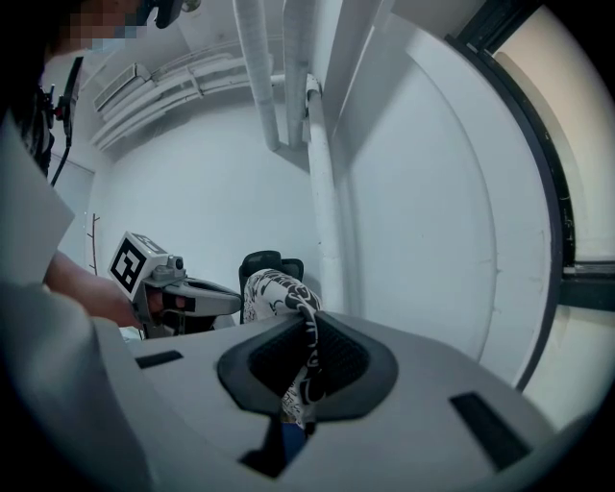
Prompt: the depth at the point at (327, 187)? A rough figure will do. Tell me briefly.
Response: The camera depth at the point at (327, 187) is 0.67 m.

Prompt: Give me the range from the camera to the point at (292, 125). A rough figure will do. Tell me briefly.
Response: The camera depth at the point at (292, 125) is 0.94 m.

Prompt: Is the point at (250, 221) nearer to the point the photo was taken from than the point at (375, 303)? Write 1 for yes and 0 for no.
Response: 0

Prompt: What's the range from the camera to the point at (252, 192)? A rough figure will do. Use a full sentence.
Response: Looking through the camera, the point at (252, 192) is about 1.19 m away.

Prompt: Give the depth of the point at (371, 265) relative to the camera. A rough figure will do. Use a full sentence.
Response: The point at (371, 265) has a depth from the camera of 0.71 m.

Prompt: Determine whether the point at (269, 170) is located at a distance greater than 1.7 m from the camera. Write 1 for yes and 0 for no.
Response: 0

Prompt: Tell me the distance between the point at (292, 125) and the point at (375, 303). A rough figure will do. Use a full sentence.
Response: The segment joining the point at (292, 125) and the point at (375, 303) has a length of 1.33 m.

